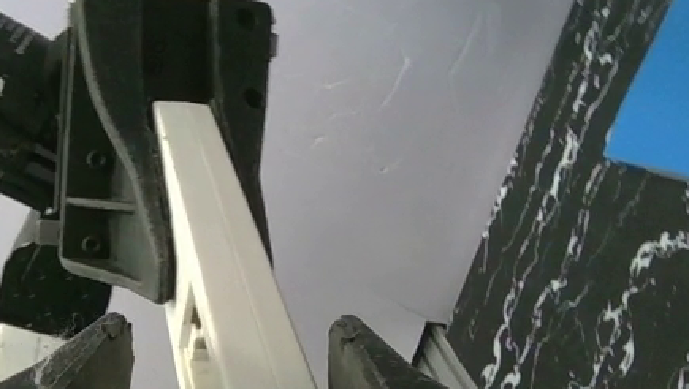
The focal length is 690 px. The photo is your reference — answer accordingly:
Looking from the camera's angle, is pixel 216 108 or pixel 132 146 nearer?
pixel 132 146

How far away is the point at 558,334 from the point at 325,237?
0.278 meters

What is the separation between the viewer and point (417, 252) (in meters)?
0.812

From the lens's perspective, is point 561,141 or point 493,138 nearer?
point 561,141

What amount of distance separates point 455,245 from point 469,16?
0.834 ft

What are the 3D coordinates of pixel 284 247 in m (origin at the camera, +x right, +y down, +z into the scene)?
(-0.070, 0.061, 0.779)

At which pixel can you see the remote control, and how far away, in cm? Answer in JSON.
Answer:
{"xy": [230, 274], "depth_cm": 15.4}

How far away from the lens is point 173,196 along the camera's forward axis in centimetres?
18.3

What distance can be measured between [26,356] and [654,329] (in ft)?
1.395

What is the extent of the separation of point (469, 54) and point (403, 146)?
0.381 feet

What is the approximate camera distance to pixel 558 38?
0.748m

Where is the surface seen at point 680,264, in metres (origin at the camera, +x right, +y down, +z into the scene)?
(0.232, 0.050, 0.507)

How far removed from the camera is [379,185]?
30.59 inches

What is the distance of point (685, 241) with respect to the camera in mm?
509

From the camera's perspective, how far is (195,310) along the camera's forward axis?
0.162 meters

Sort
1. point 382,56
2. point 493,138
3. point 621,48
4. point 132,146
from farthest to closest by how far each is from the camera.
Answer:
point 493,138 → point 382,56 → point 621,48 → point 132,146

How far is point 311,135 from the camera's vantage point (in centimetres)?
74.6

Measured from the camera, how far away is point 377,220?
790 millimetres
